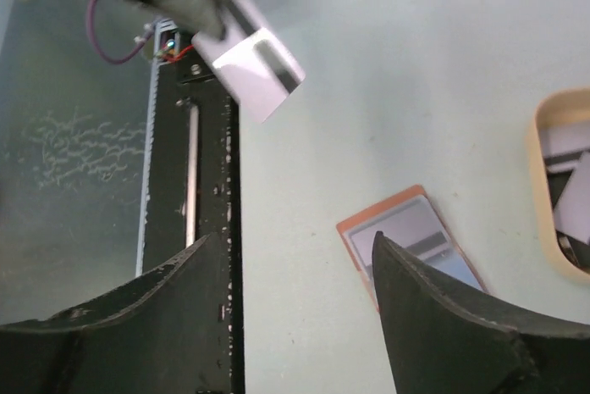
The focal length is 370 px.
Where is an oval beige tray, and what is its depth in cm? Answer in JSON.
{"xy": [578, 105], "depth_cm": 36.8}
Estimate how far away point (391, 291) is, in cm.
12.0
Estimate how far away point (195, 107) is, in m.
0.519
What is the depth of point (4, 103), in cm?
62.9
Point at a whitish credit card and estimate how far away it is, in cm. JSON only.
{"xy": [251, 61], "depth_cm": 26.2}
